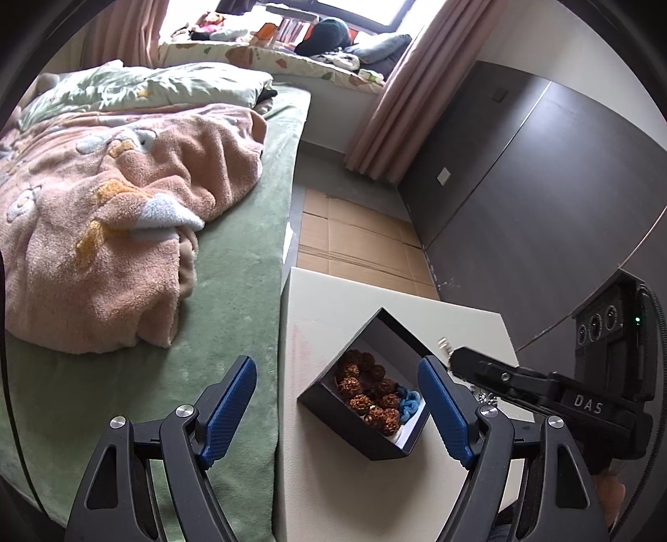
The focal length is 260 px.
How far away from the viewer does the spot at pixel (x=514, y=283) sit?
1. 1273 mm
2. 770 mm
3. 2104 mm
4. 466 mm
2
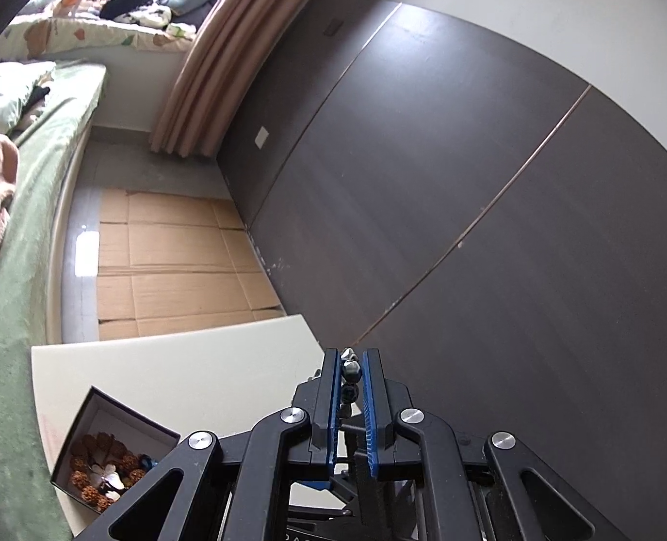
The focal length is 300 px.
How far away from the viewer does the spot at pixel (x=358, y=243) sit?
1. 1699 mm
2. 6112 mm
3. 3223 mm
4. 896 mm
4
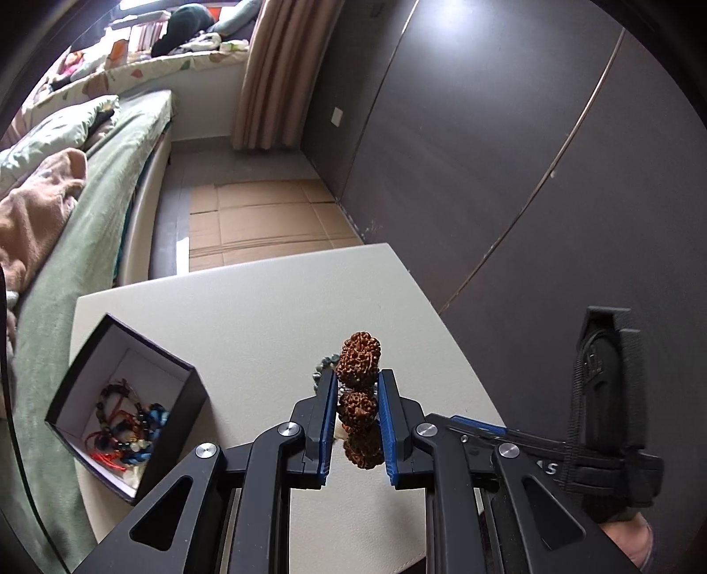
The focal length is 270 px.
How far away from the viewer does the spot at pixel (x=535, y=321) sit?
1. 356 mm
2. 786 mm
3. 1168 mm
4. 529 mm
4
